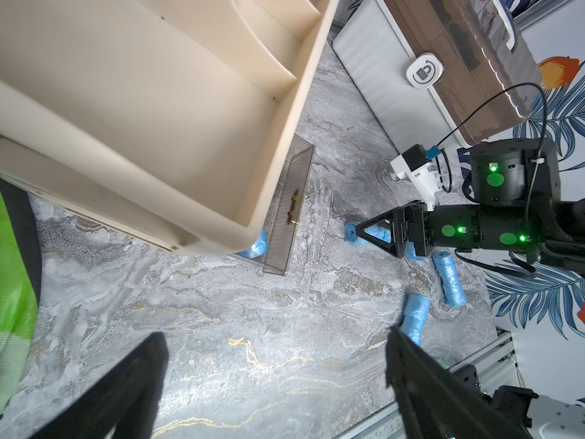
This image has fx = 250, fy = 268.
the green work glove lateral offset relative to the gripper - 26.5 centimetres left
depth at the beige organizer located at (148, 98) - 13.2 centimetres
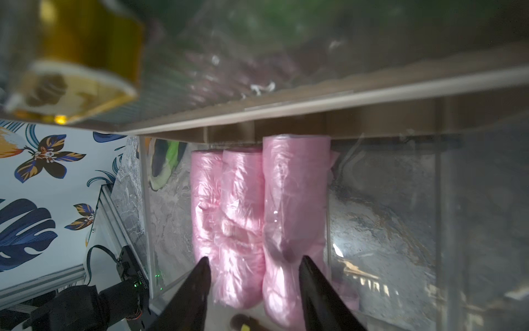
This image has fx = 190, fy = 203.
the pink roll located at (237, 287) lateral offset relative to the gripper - 1.2 centimetres left
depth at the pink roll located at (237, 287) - 11.2 centimetres
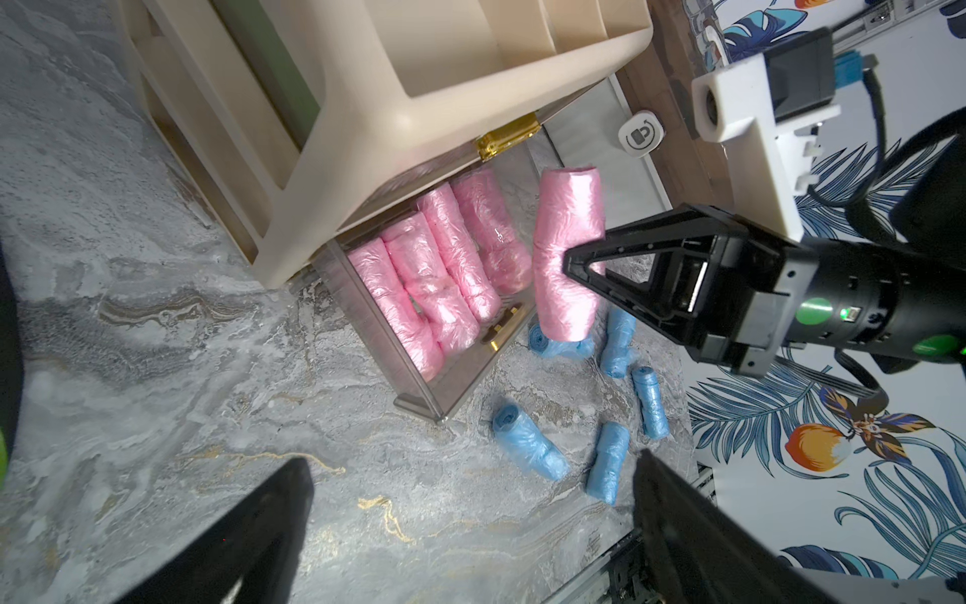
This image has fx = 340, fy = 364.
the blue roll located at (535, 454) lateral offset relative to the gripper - 6.8 centimetres right
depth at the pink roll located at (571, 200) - 20.8 centimetres
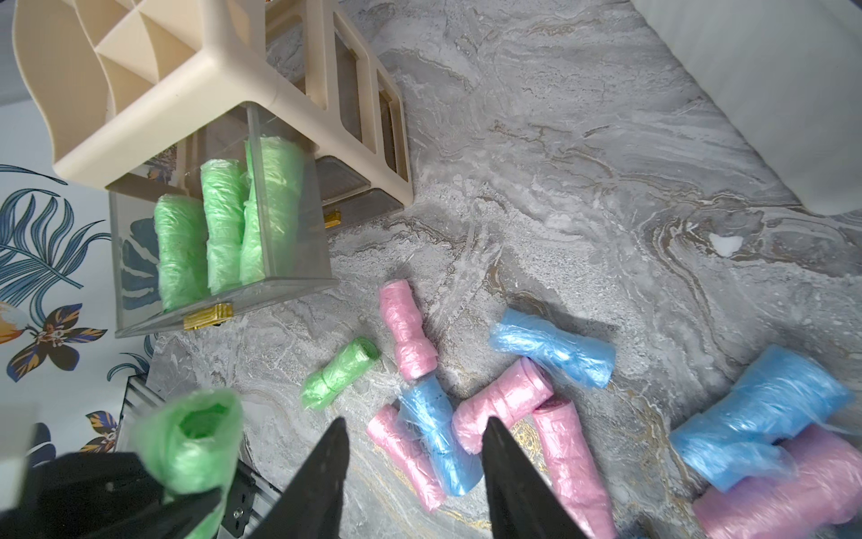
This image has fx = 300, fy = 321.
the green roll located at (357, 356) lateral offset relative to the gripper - 7.3 centimetres left
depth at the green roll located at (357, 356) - 35.4 centimetres
